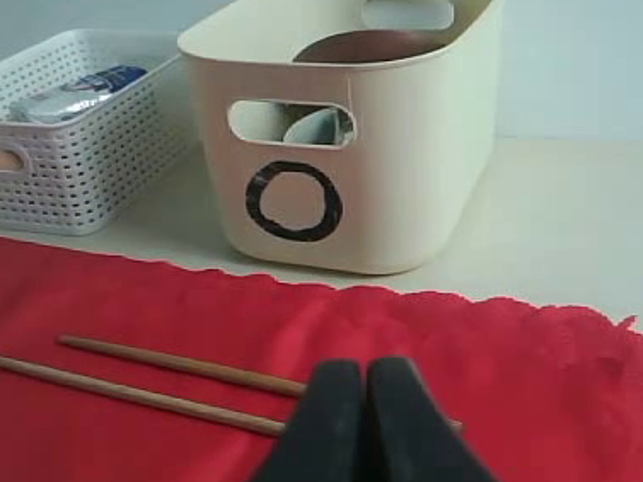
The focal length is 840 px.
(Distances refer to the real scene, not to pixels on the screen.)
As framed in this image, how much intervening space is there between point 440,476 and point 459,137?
1.403 ft

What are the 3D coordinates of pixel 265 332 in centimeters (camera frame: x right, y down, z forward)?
(-3.0, 4.9, 45.7)

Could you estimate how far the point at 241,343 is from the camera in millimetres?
455

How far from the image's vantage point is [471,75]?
495 millimetres

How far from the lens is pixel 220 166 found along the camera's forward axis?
1.655 ft

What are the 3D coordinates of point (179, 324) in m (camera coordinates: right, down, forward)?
(-0.079, 0.046, 0.478)

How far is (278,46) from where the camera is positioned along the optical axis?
0.605m

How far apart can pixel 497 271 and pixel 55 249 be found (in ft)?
0.945

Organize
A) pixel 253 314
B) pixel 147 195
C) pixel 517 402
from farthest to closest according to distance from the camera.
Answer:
1. pixel 147 195
2. pixel 253 314
3. pixel 517 402

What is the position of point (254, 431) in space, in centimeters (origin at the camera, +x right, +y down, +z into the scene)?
(-3.0, 8.8, 39.7)

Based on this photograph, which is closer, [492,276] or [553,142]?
[492,276]

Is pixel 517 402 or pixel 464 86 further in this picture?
pixel 464 86

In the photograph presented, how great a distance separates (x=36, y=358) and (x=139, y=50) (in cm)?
34.9

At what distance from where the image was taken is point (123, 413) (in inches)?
16.58

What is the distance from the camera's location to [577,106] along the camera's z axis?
63.3cm

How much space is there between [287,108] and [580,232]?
201 mm

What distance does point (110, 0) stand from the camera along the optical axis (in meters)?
0.722

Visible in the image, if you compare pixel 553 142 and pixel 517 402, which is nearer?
pixel 517 402

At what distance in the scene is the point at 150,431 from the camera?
40.7 centimetres

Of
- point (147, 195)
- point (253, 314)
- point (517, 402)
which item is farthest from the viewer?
point (147, 195)

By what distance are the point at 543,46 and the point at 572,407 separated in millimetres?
328

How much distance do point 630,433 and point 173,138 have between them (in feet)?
1.379

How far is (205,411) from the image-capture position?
0.411 m
